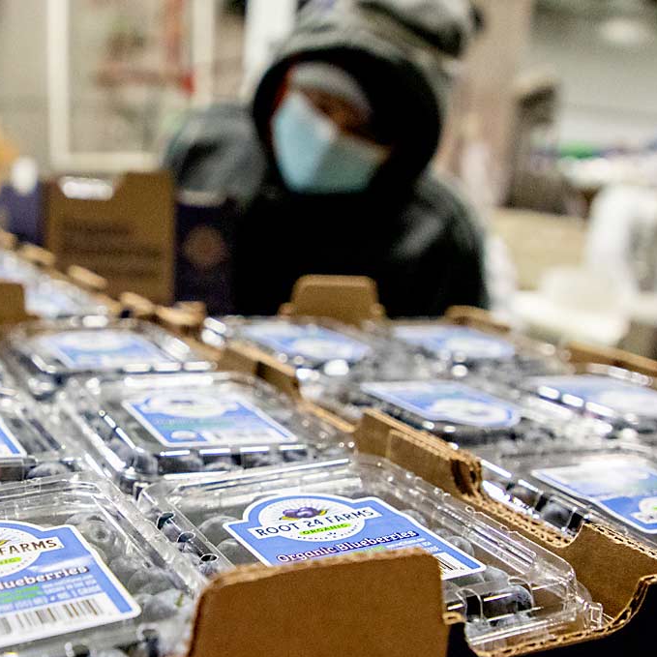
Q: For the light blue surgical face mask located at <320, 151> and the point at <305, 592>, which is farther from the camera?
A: the light blue surgical face mask located at <320, 151>
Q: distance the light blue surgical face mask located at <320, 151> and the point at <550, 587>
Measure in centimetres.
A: approx. 107.7 cm
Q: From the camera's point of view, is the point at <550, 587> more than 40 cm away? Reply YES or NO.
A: YES
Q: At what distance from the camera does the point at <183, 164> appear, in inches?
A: approx. 87.2 in
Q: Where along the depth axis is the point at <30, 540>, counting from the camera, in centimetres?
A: approx. 91.2 cm
